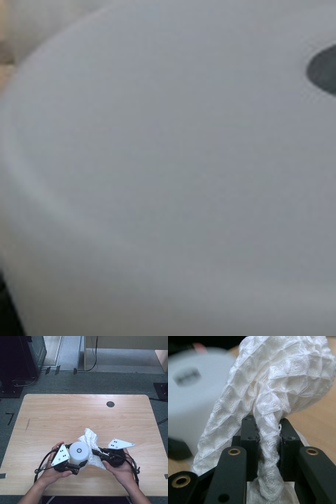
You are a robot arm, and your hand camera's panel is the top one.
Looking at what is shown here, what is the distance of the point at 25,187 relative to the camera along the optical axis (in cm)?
5.7

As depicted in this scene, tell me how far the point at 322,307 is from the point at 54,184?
0.03m

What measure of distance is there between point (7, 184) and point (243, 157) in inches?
0.79

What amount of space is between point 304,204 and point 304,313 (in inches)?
0.42

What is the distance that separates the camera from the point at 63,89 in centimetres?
6.8

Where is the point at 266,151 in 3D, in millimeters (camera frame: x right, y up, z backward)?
(9, 1, -56)

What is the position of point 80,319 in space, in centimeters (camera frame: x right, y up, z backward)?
(-0.6, -1.2, -5.1)

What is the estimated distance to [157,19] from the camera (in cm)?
7.8

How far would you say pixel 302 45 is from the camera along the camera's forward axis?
7.0cm

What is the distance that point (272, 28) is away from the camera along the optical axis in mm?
74

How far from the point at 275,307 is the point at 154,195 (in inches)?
0.60

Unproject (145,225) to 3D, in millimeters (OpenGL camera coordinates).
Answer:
(-1, -4, -50)

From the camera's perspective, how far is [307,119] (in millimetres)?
59

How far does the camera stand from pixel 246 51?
0.232 ft

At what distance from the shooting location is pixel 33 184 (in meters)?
0.06

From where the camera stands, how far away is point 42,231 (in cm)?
5.4
